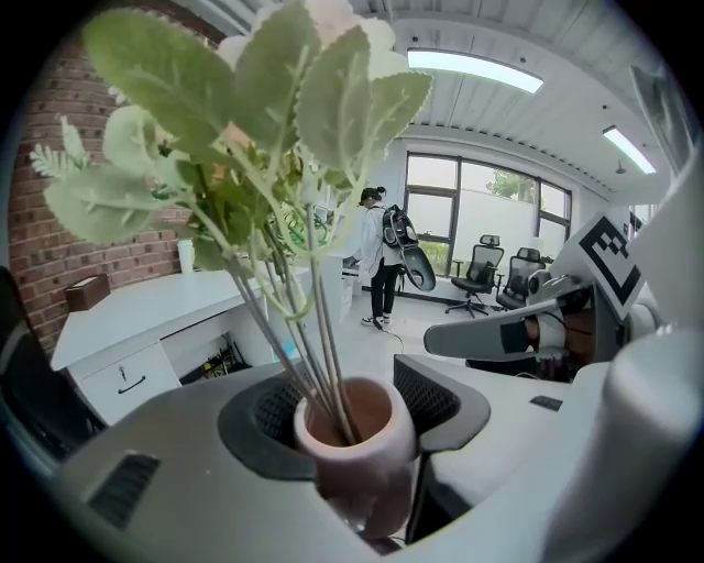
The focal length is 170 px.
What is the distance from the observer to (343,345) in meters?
1.549

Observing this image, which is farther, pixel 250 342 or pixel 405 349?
pixel 405 349

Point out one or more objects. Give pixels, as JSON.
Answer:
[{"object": "small pink pot", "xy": [362, 463]}]

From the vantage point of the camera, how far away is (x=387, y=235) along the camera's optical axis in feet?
5.184

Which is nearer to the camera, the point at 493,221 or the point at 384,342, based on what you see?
the point at 384,342

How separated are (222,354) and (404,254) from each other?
5.959ft

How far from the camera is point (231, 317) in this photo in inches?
37.61

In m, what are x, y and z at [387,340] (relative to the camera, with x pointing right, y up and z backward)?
(0.359, -0.641, -1.677)

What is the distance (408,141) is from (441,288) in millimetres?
2560

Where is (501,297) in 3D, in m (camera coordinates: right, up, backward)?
(2.036, -0.244, -1.849)

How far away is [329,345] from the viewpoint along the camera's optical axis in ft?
0.234

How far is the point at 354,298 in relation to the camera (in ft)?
8.297

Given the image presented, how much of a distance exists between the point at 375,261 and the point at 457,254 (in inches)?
71.61

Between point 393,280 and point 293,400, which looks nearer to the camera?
point 293,400

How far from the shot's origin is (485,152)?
195.2cm

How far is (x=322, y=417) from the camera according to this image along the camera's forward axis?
0.248 feet

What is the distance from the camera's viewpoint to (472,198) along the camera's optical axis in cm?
234.9

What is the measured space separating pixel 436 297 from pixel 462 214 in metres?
1.504
